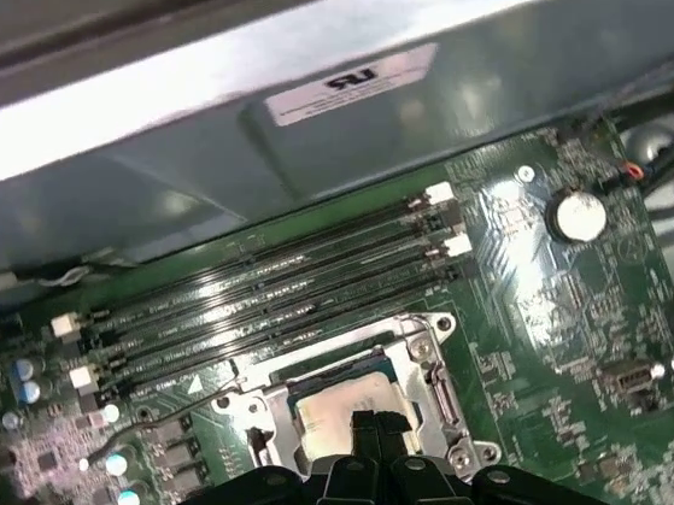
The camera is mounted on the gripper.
Would you say the cpu at 333,409 or the computer case at 206,100 is farther from the camera? cpu
Need to know if the point at 673,383 is further from the camera than the point at 429,25. (yes/no) Yes
If you stretched a string from the cpu at 333,409 straight to the computer case at 206,100, how long would it be? In cm, please. Digits only. 14
Depth to the point at 404,107, please. In cm, please. Digits only. 11
